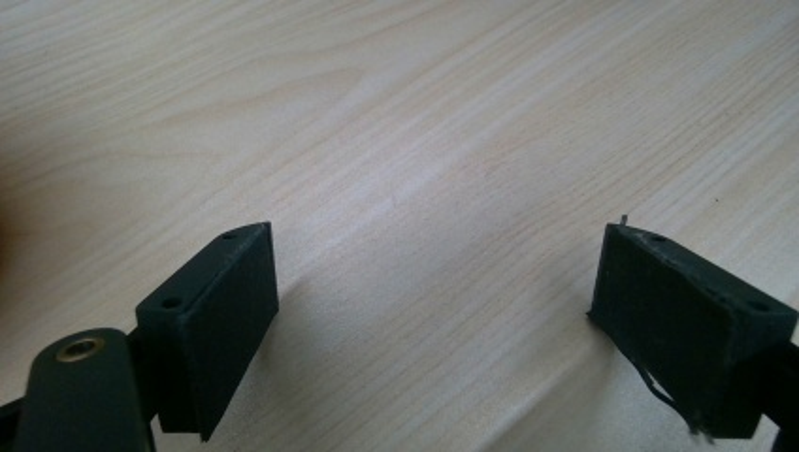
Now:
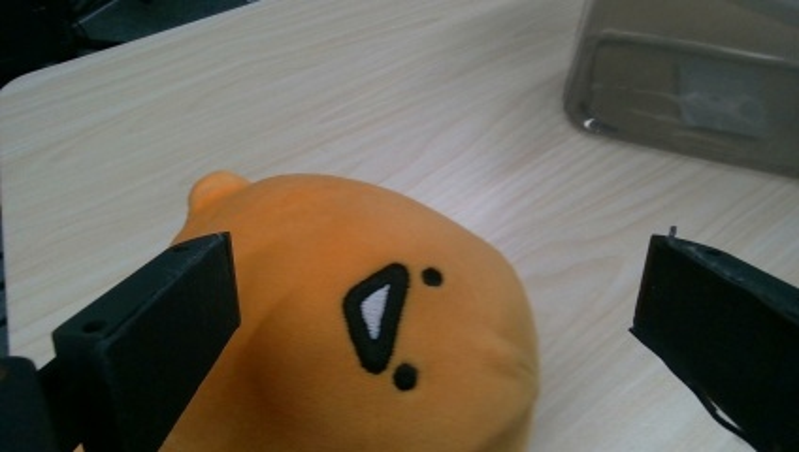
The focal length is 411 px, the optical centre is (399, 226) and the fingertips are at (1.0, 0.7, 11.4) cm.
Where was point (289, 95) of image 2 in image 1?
out of view
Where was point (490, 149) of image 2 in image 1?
out of view
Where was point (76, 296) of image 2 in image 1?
out of view
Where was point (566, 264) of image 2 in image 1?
[271, 84]
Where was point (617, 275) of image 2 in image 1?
[347, 93]
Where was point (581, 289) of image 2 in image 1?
[284, 114]
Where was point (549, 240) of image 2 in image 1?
[255, 55]
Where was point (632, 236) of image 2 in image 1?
[386, 39]
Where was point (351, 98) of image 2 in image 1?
out of view
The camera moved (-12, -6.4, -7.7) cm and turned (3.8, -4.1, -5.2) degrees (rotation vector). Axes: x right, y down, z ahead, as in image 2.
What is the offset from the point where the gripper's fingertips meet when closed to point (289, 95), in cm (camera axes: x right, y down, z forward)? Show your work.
Same point in image 1: out of view, so can't triangulate
Depth by eye ≈ 30.3 cm
Right of the camera = (x − centre x) × depth / focal length = (289 − 399) × 30.3 / 411 = -8.1 cm
Down from the camera = (y − centre y) × depth / focal length = (95 − 226) × 30.3 / 411 = -9.7 cm
Offset = (right, down, depth) − fingertips = (-8.1, -9.7, 30.3) − (1.0, 0.7, 11.4) = (-9.1, -10.4, 18.9) cm
Is that point where the fingertips would close? no
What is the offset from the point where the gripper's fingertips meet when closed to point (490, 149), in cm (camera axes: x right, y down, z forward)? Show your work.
Same point in image 1: out of view, so can't triangulate
Depth by eye ≈ 26.9 cm
Right of the camera = (x − centre x) × depth / focal length = (490 − 399) × 26.9 / 411 = 6.0 cm
Down from the camera = (y − centre y) × depth / focal length = (149 − 226) × 26.9 / 411 = -5.0 cm
Offset = (right, down, depth) − fingertips = (6.0, -5.0, 26.9) − (1.0, 0.7, 11.4) = (5.0, -5.7, 15.5) cm
Is that point where the fingertips would close? no
